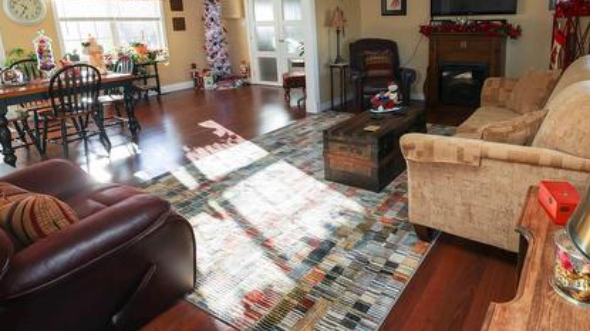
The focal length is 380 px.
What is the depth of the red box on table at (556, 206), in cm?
139.4
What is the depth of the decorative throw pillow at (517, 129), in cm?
204.3
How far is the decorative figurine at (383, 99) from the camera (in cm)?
352.0
